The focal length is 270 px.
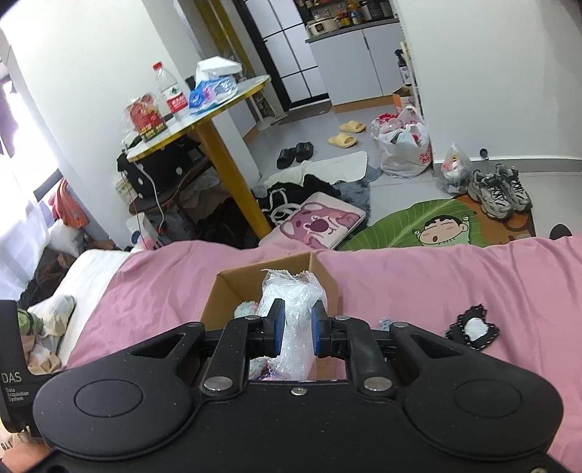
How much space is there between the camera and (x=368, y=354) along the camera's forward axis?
0.071m

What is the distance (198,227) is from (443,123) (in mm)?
1289

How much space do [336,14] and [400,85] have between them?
0.928 m

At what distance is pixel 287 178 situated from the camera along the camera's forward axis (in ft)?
5.485

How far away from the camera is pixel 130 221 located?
121.1 centimetres

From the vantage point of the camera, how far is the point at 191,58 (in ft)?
4.040

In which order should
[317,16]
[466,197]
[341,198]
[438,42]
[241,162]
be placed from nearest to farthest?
[438,42]
[466,197]
[341,198]
[241,162]
[317,16]

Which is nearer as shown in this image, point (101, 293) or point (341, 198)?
point (101, 293)

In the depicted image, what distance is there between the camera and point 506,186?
83.6cm

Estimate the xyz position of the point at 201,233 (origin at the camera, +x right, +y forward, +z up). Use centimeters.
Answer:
(-49.2, 131.3, 3.3)

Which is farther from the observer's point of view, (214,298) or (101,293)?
(101,293)

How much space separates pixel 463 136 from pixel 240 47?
260.0cm

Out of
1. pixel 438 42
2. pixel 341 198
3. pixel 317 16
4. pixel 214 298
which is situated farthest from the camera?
pixel 317 16

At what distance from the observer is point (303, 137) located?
216.4 cm

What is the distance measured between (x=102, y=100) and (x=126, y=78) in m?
0.182

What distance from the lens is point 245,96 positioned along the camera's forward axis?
64.9 cm

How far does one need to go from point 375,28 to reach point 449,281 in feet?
7.244

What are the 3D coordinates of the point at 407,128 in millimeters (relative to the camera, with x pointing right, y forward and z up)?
(500, 1106, 513)

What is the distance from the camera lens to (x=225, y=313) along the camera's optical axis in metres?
0.366

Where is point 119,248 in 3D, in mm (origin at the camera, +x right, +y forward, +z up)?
(-1187, 1511, -54)

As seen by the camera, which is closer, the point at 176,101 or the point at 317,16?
the point at 176,101

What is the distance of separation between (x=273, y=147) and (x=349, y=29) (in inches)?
48.97

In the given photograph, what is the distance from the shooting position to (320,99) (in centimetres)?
272.0
